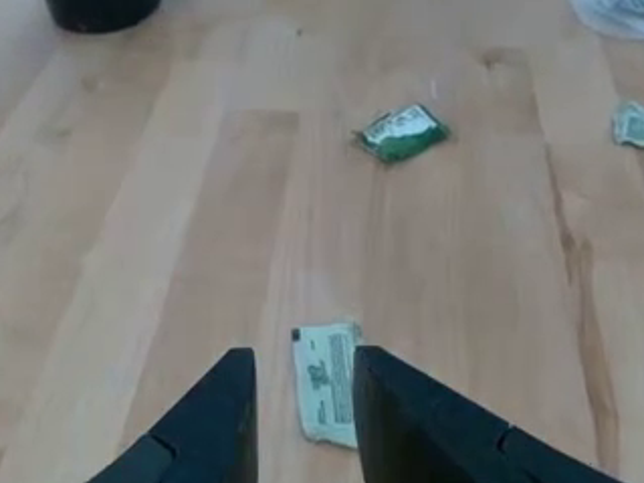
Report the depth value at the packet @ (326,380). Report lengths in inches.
Looking through the camera, the packet @ (326,380) is about 11.0 inches away.
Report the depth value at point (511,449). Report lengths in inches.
Looking through the camera, point (511,449) is about 2.8 inches away.
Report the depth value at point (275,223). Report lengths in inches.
Looking through the camera, point (275,223) is about 13.5 inches away.
